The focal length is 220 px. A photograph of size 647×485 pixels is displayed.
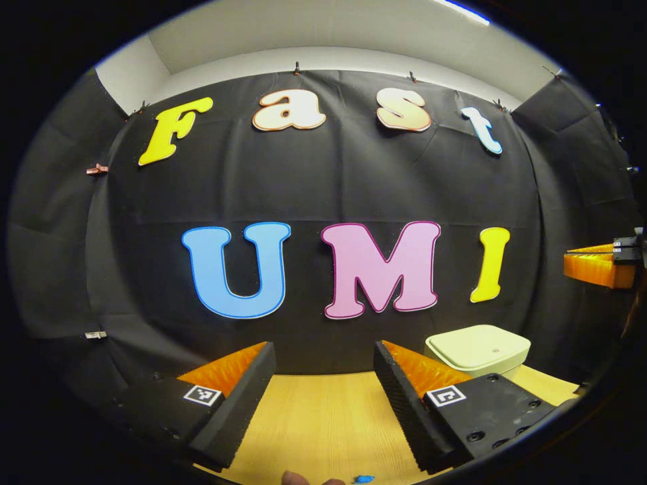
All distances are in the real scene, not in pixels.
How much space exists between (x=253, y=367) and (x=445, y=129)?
0.880m

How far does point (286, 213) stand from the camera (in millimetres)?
567

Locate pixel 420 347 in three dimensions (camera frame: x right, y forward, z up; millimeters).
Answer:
(314, 573, -382)

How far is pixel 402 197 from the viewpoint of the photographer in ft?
1.912

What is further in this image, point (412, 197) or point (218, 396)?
point (412, 197)

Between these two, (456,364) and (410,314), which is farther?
(410,314)

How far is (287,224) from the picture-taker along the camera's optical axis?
1.847ft

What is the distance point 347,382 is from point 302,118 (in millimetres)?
998

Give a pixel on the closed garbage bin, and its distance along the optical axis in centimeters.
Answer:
[477, 351], 28.8 centimeters

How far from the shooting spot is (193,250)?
54.5 centimetres

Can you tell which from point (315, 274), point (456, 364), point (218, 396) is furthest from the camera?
point (315, 274)

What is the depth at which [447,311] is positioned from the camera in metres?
0.563

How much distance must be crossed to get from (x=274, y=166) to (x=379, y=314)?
22.41 inches

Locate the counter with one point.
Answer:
(321, 417)

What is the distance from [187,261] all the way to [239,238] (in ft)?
0.619

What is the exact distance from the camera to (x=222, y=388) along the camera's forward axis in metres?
0.066

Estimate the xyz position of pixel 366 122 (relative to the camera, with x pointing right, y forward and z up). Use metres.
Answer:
(0.138, 0.589, 0.438)

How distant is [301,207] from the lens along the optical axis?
1.871 feet

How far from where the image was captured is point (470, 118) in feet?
1.951
